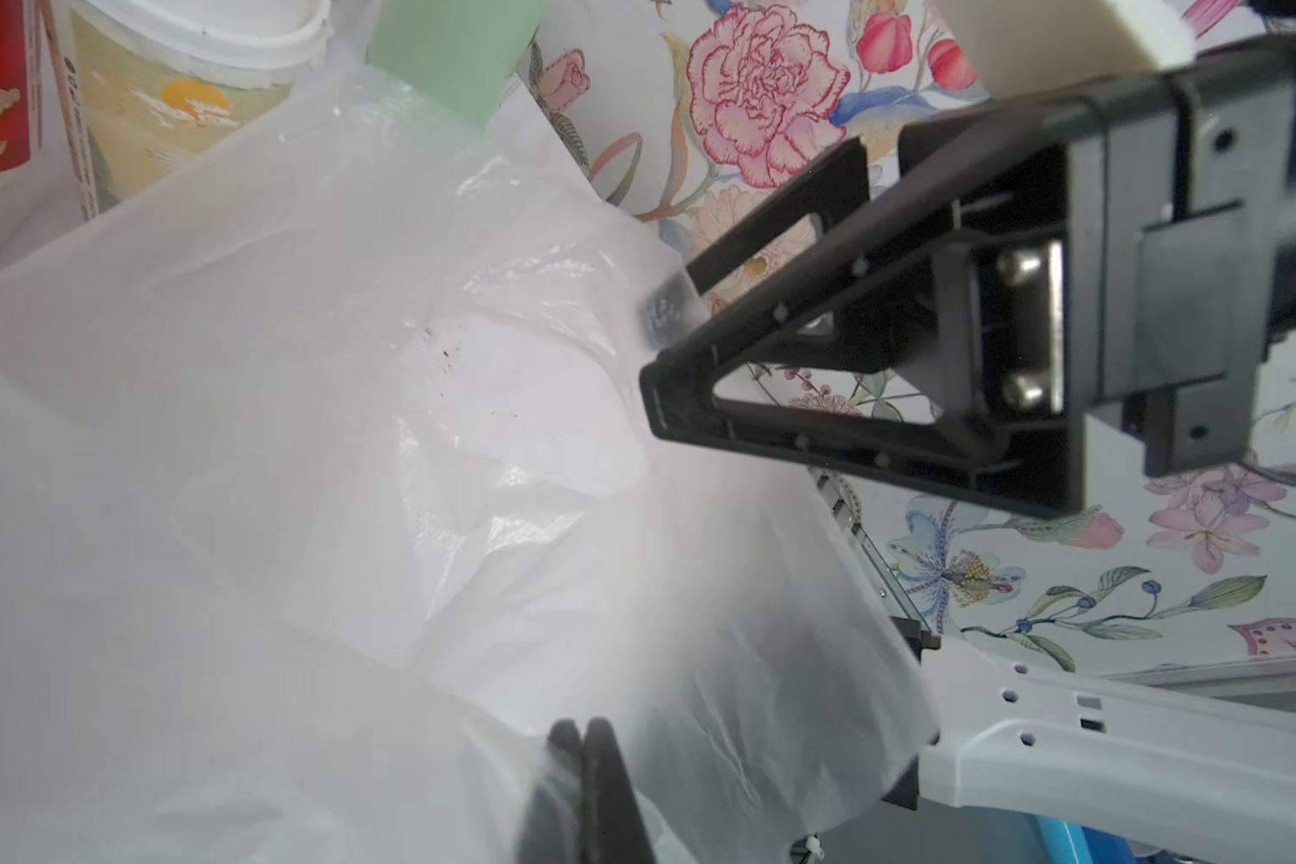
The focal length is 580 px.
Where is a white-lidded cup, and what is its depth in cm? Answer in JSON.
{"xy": [184, 16], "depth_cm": 17.7}
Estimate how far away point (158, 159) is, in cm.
21.6
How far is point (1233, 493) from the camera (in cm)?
45.2
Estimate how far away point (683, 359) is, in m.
0.130
